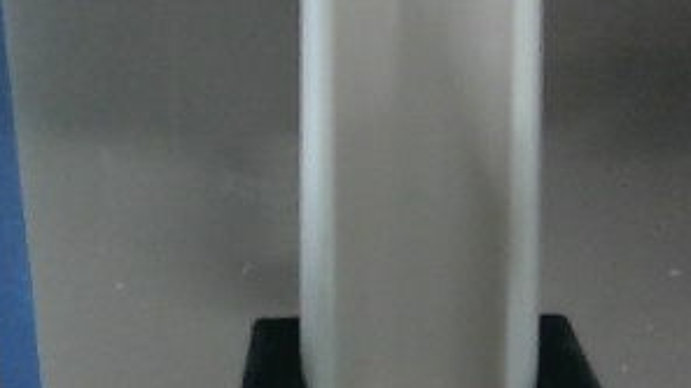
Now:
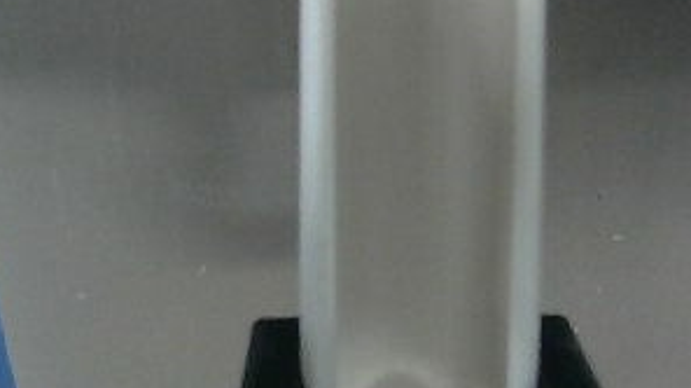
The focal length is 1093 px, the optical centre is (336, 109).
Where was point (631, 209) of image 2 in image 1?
[689, 245]
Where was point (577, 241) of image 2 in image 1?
[632, 275]
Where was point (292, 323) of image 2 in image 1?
on the gripper
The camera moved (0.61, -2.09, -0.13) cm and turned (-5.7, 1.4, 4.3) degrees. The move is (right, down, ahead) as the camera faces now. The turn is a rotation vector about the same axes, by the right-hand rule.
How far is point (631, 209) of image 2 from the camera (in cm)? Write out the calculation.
Same point in image 1: (689, 245)
Lens distortion: small
With the camera's turn undone = (689, 245) rotated by (5.7, -1.4, -4.3) degrees = (663, 110)
Parallax in y = 110 - 209 = -99 px
Pixels from centre = 110 - 109 = 1 px
Depth = (focal length * move down - pixels from centre * move ahead) / parallax = (1093 * (-2.09) - 1 * (-0.13)) / (-99) = (-2284.37 - (-0.13)) / (-99) = -2284.24 / (-99) = 23.1 cm
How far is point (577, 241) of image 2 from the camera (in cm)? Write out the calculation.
Same point in image 1: (632, 275)
Lens distortion: small
With the camera's turn undone = (632, 275) rotated by (5.7, -1.4, -4.3) degrees = (608, 143)
Parallax in y = 143 - 241 = -98 px
Pixels from centre = 143 - 109 = 34 px
Depth = (focal length * move down - pixels from centre * move ahead) / parallax = (1093 * (-2.09) - 34 * (-0.13)) / (-98) = (-2284.37 - (-4.42)) / (-98) = -2279.95 / (-98) = 23.3 cm
